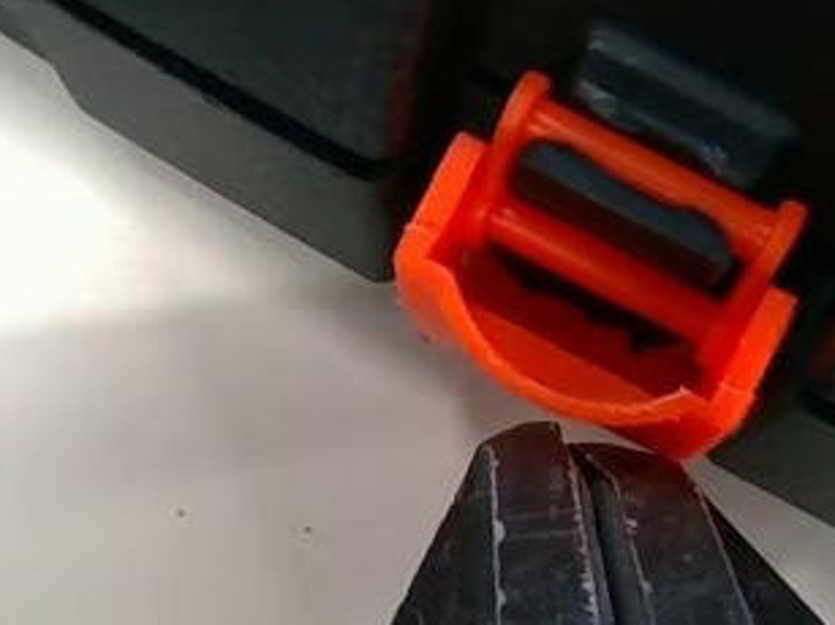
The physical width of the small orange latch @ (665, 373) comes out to 28 mm.
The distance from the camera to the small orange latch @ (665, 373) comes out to 83 mm.
